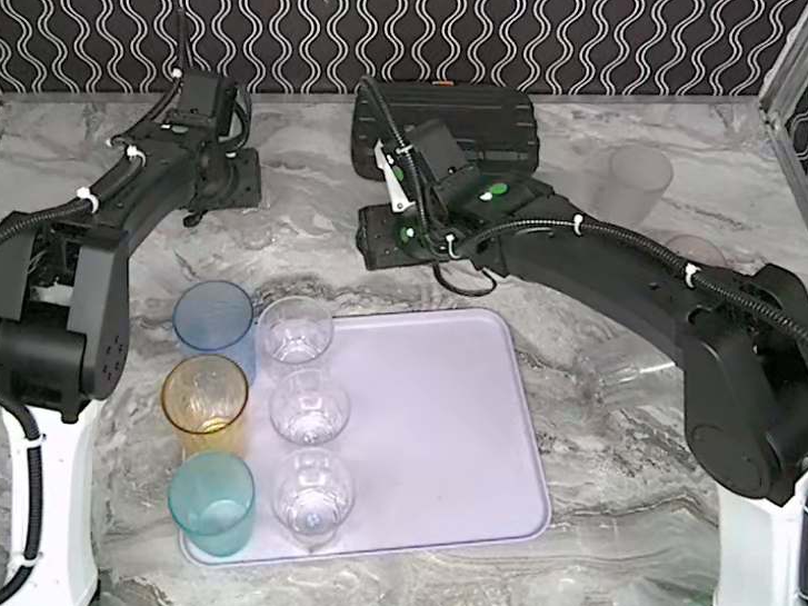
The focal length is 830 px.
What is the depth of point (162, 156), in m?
0.735
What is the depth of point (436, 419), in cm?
91.7
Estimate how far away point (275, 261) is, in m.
1.052
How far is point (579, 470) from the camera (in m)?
0.886
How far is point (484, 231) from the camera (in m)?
0.664
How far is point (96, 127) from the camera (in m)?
1.188
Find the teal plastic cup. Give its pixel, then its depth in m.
(212, 499), 0.853 m
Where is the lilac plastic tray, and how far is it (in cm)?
(442, 448), 89.6 cm
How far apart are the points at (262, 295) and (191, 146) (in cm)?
30.9
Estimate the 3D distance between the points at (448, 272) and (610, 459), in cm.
28.3
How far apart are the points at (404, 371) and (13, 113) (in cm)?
69.1
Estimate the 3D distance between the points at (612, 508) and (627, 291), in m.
0.404
